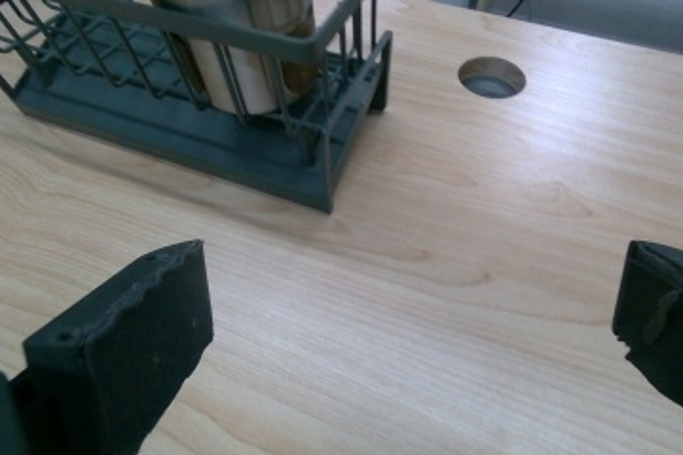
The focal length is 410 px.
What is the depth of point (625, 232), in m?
0.229
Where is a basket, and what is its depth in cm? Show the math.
Pixel: (105, 84)
Edges: (18, 106), (384, 106)
Size in pixels = 384 - 18 = 366 px
Physical size ≈ 24.0 cm
Depth = focal length × physical size / size in pixels = 410 × 24.0 / 366 = 26.9 cm
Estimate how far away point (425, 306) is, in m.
0.204
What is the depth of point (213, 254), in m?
0.219
